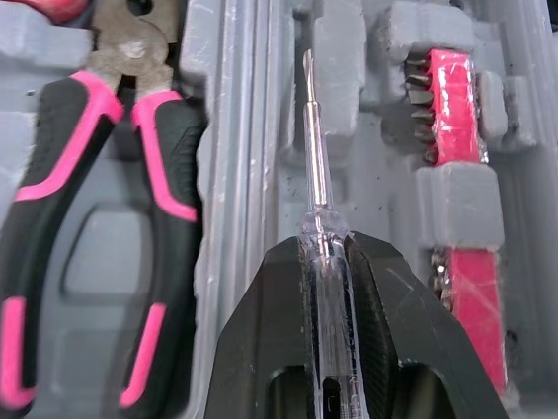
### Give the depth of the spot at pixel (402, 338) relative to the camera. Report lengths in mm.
60 millimetres

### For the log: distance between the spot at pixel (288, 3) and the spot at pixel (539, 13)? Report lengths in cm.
10.3 centimetres

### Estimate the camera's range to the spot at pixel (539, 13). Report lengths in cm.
15.5 centimetres

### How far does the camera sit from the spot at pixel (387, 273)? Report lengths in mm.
73 millimetres

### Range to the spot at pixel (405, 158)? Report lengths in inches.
5.6 inches

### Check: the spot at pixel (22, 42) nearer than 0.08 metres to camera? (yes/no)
No

